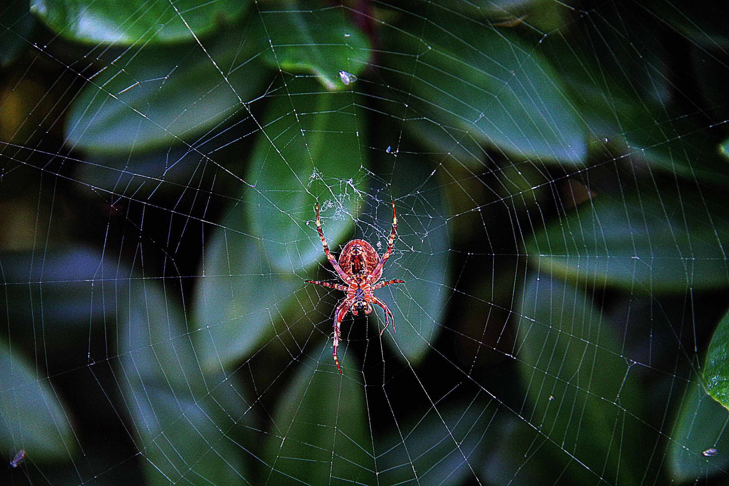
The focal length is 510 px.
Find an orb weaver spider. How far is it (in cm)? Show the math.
Location: (358, 278)
Endpoints: (341, 373), (392, 201)
Span in the image = √((392 − 341)² + (373 − 201)²) = 179 px
True span ≈ 3.4 cm
Distance = focal length × true span / span in the image = 510 × 3.4 / 179 = 9.7 cm
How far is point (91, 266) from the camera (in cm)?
6.2
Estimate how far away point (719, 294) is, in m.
0.061
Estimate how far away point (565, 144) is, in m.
0.059
